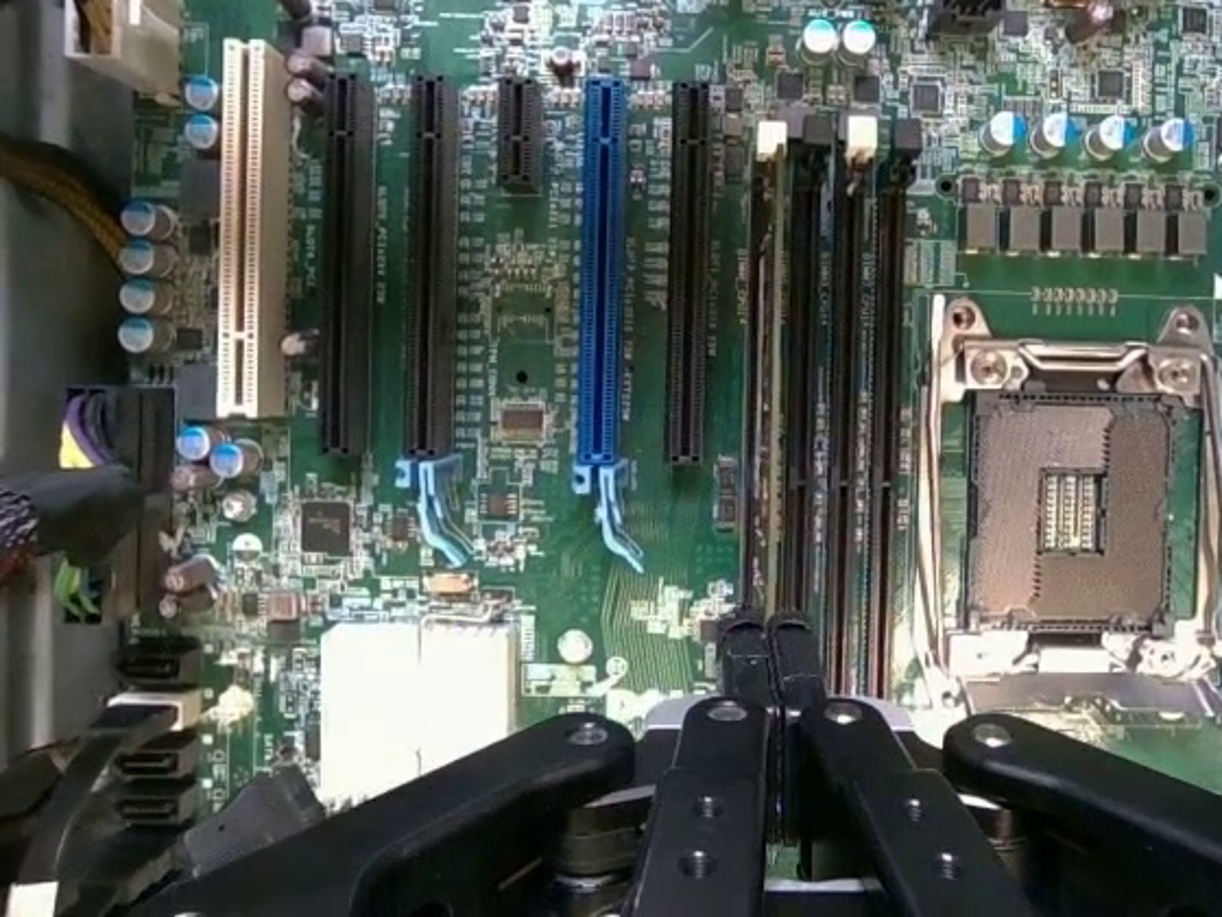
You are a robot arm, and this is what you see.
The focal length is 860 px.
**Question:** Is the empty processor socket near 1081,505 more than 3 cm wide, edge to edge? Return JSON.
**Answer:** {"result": true}

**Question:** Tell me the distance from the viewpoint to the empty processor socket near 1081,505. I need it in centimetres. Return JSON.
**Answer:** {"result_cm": 21.0}

